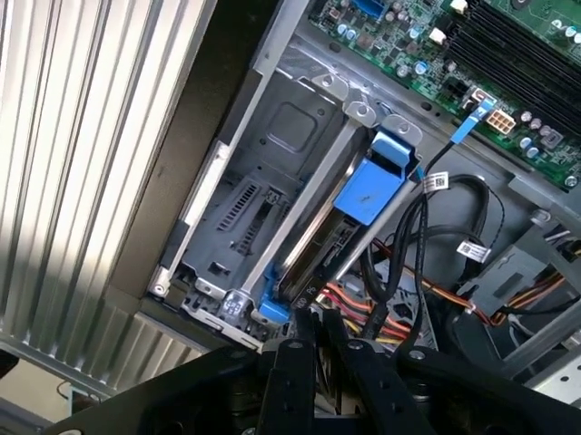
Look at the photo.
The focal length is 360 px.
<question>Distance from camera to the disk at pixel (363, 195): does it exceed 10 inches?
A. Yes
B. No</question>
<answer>B. No</answer>
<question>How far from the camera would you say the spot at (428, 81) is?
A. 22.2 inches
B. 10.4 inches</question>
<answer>B. 10.4 inches</answer>
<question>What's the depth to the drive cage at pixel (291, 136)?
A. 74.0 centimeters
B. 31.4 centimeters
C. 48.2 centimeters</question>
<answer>B. 31.4 centimeters</answer>
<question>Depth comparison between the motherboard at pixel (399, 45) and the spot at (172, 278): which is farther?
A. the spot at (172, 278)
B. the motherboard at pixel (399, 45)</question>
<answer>B. the motherboard at pixel (399, 45)</answer>
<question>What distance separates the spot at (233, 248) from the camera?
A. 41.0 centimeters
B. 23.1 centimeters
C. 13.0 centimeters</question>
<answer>B. 23.1 centimeters</answer>
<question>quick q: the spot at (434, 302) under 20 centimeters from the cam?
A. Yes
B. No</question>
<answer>B. No</answer>
